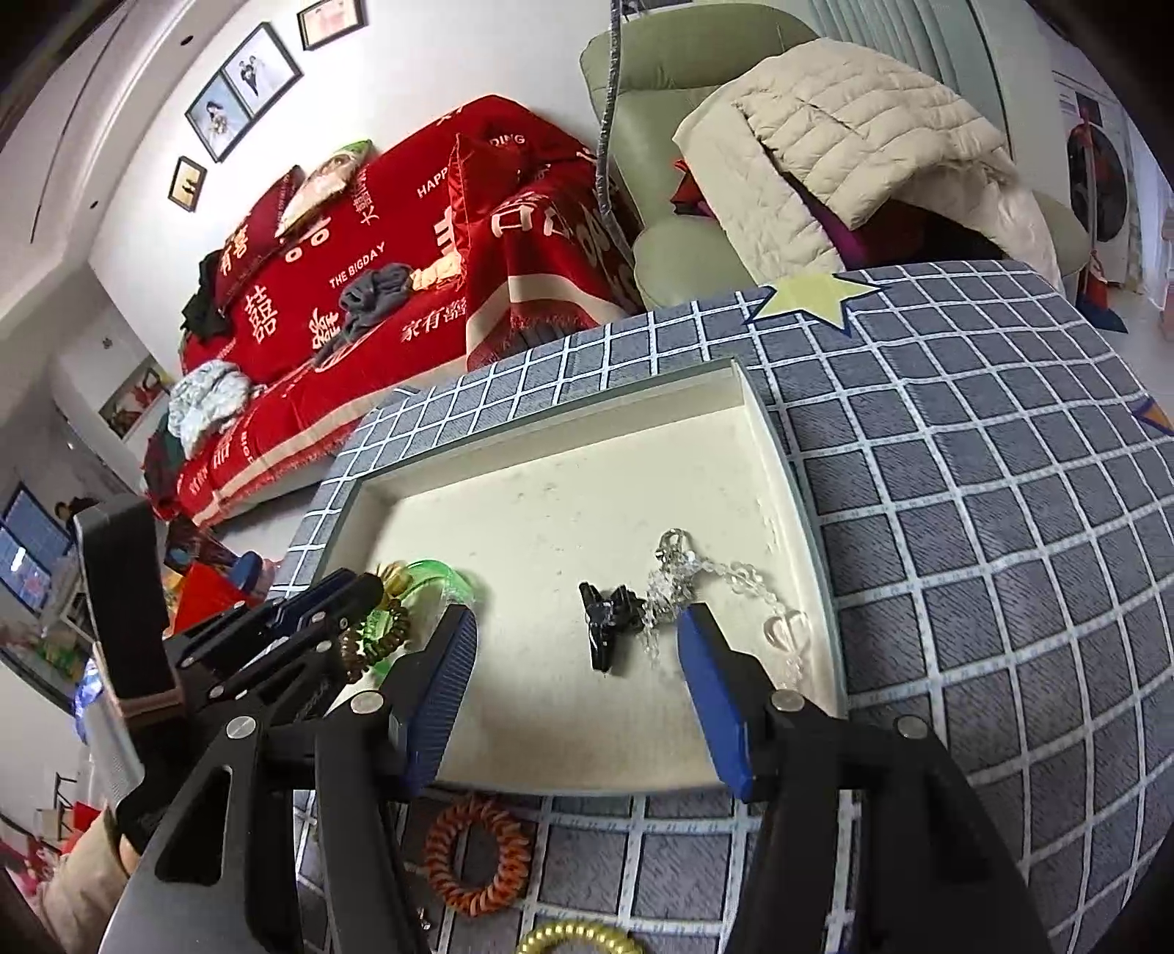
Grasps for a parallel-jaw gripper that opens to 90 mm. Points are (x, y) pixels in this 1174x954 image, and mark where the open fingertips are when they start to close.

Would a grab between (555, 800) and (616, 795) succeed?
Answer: No

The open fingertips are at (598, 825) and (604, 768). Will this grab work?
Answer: Yes

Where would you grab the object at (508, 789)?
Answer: [[584, 828], [586, 768]]

